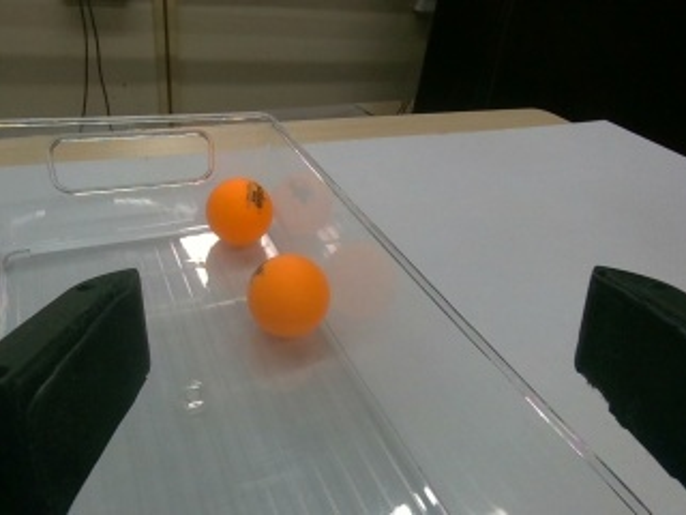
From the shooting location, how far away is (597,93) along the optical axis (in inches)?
44.60

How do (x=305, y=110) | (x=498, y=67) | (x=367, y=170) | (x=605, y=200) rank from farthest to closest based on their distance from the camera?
1. (x=305, y=110)
2. (x=498, y=67)
3. (x=605, y=200)
4. (x=367, y=170)

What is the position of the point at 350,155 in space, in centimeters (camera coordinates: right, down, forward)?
(0.6, -9.3, 42.7)

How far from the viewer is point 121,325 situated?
0.076m

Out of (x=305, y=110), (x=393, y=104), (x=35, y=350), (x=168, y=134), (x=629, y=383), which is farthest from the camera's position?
(x=393, y=104)

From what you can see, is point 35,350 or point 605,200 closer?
point 35,350

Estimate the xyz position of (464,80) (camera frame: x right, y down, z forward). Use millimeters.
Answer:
(364, -536, 1430)

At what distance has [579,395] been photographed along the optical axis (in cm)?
24.7

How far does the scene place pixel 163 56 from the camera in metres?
1.356

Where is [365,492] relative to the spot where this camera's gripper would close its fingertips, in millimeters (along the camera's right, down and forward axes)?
(6, 86, 71)

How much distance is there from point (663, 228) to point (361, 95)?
149.4 cm

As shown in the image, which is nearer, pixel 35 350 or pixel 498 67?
pixel 35 350

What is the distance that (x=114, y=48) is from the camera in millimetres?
1276

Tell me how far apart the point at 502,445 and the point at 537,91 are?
1.249 m

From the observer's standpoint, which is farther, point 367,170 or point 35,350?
point 367,170

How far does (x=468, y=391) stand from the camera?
236 millimetres

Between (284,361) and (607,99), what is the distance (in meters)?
1.172

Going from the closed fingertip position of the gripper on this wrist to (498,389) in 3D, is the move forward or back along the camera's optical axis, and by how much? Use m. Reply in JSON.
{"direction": "forward", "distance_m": 0.033}

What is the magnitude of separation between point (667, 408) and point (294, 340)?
0.603 feet

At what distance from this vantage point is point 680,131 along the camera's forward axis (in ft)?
3.286

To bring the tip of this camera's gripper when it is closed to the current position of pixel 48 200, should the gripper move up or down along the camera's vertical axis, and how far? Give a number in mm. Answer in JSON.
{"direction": "up", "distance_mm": 45}

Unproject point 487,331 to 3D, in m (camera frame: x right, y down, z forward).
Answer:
(0.083, 0.043, 0.273)

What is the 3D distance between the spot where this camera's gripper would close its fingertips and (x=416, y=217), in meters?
0.256

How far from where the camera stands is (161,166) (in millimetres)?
357

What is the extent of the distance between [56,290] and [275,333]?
0.398 ft

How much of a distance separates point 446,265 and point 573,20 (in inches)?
43.55

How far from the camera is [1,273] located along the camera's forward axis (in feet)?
0.786
